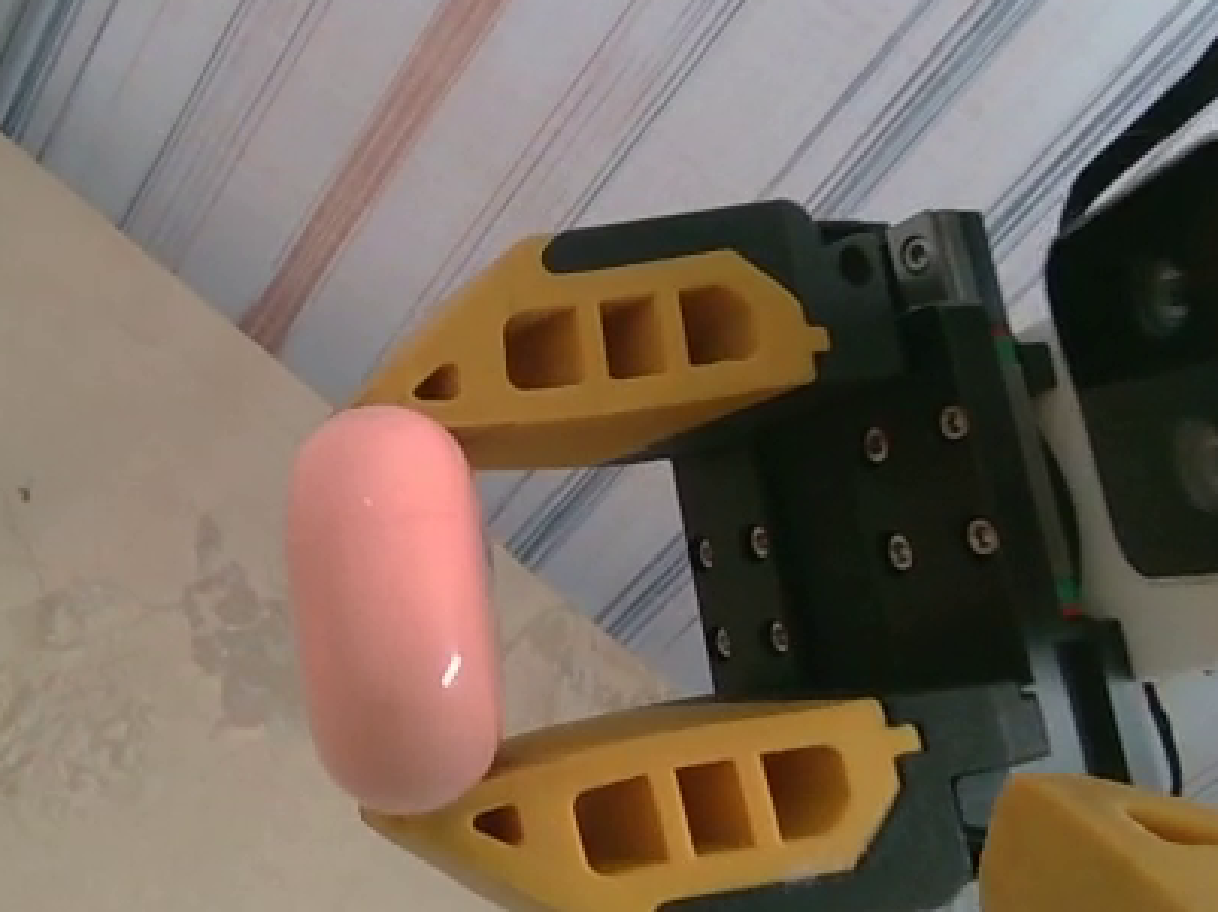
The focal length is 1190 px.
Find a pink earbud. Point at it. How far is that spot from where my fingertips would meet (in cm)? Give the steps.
Where the fingertips would meet: pixel (455, 832), depth ≈ 9.4 cm
Pink earbud: pixel (386, 528), depth ≈ 12.0 cm
Ahead = object depth − fingertip depth = 12.0 − 9.4 = 2.6 cm
Right of the fingertips ≈ -0.7 cm
Down from the fingertips ≈ -2.1 cm
Distance = √(ahead² + right² + down²) = √(2.6² + (-0.7)² + (-2.1)²) = 3.4 cm
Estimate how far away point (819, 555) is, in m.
0.189
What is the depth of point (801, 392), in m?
0.166
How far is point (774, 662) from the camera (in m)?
0.196
